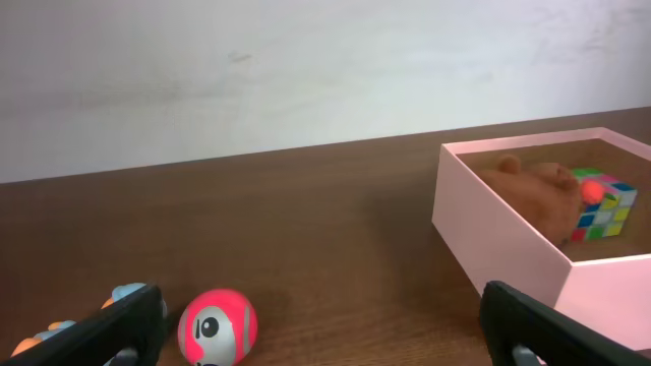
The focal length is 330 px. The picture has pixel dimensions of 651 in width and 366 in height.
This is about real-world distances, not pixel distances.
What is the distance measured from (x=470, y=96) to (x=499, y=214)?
0.453 metres

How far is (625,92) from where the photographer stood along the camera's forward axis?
68.4 cm

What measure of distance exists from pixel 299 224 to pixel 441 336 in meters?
0.209

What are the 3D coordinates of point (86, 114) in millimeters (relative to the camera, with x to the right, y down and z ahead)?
(-403, -117, 548)

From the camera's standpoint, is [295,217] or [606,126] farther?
[606,126]

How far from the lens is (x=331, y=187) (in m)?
0.487

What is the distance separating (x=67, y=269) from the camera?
37.2 cm

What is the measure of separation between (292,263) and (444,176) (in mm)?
187

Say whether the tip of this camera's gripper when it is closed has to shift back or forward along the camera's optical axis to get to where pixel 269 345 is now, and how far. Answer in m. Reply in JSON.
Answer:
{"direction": "forward", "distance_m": 0.177}

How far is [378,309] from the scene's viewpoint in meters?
0.295

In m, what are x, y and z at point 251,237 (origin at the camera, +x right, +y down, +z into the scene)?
(-0.091, 0.065, 0.399)

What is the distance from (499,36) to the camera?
0.593 meters

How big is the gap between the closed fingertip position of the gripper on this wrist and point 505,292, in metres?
0.048

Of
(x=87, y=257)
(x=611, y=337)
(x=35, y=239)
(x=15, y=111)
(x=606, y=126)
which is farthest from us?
(x=606, y=126)

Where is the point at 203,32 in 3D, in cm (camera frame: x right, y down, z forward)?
(-19.6, -24.1, 52.0)

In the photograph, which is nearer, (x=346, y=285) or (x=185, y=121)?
(x=346, y=285)

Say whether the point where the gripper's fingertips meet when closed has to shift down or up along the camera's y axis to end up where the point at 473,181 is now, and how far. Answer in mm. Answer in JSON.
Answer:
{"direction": "up", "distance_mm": 36}

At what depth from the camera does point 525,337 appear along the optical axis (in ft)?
0.247

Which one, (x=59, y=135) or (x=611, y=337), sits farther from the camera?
(x=59, y=135)

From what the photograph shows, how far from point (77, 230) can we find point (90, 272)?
11.0 cm

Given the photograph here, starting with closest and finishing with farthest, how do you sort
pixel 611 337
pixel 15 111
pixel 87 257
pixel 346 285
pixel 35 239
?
pixel 611 337, pixel 346 285, pixel 87 257, pixel 35 239, pixel 15 111

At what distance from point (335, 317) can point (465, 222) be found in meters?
0.151

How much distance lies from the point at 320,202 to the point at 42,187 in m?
0.489

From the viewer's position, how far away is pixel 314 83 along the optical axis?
1.912 feet

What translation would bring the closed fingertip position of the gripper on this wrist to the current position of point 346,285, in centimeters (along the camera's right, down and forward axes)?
(1.9, 6.5, 22.8)

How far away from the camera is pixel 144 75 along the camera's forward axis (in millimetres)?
535

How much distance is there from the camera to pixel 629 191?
0.314 metres
